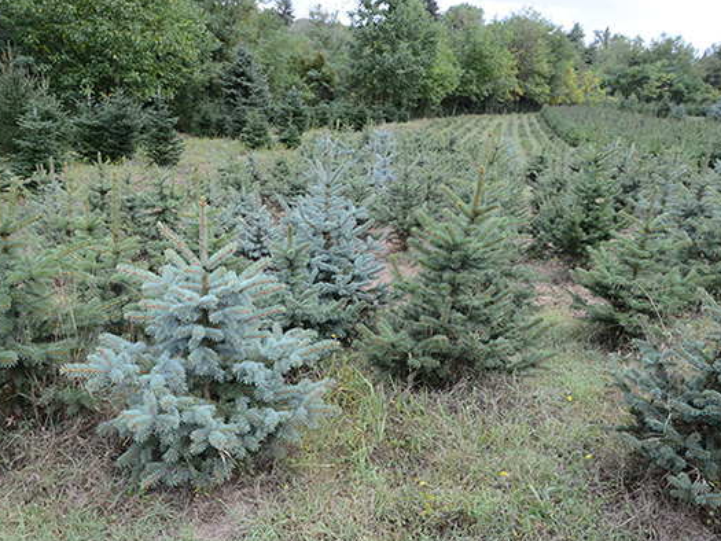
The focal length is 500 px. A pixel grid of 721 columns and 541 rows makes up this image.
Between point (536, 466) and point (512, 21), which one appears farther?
point (512, 21)

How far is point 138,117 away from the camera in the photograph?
551 inches

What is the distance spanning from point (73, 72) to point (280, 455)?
71.3 feet

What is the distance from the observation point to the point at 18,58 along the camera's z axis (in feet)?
55.3

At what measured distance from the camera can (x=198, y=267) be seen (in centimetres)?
284

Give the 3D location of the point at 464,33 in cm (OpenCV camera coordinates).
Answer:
(1143, -2603, 5482)

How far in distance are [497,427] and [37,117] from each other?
10.9 meters

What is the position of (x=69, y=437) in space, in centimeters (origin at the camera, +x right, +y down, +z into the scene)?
(-201, 115, 337)

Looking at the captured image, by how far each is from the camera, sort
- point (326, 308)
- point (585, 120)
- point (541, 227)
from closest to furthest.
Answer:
point (326, 308) < point (541, 227) < point (585, 120)

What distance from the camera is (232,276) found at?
2.90m

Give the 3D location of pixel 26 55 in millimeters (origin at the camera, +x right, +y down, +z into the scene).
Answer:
(-13472, -8674, 19660)

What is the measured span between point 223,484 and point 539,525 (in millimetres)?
1927

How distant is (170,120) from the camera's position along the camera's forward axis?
13.2 m

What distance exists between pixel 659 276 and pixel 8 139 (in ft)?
43.0

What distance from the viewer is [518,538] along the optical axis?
284cm

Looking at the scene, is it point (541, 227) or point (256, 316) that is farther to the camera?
point (541, 227)

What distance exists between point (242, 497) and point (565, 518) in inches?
76.5

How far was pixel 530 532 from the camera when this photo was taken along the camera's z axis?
2.85m

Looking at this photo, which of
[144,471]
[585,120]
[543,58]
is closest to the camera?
[144,471]

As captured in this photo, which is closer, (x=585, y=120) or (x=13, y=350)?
(x=13, y=350)

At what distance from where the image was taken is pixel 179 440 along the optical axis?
286 cm

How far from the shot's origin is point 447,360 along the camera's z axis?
13.0 ft

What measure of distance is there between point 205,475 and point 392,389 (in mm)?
1678
